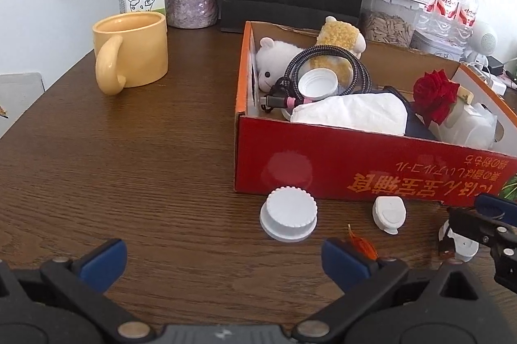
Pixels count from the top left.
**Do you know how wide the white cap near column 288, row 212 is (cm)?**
3.9

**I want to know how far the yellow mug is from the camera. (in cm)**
32.2

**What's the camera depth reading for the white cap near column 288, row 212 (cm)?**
20.4

